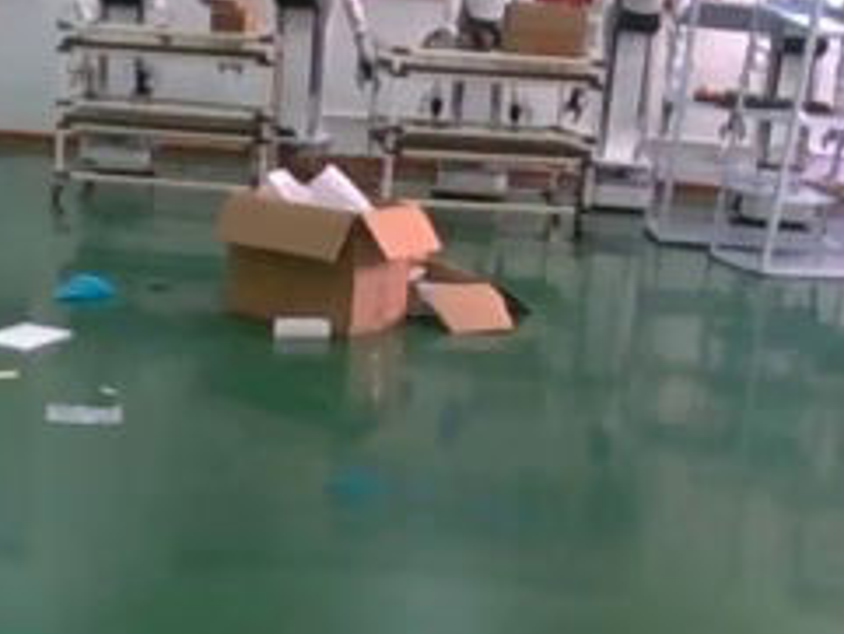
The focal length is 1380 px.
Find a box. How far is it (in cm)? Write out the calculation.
Location: (302, 260)
Endpoints: (229, 256), (410, 272)
Apparent span = sqrt((410 - 229)^2 + (272 - 256)^2) = 182 px
Actual span ≈ 59.5 cm
Depth = focal length * actual span / apparent span = 1380 * 59.5 / 182 = 451.2 cm
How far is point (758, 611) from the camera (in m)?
2.816
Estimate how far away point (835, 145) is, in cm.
648.5
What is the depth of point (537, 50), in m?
6.554
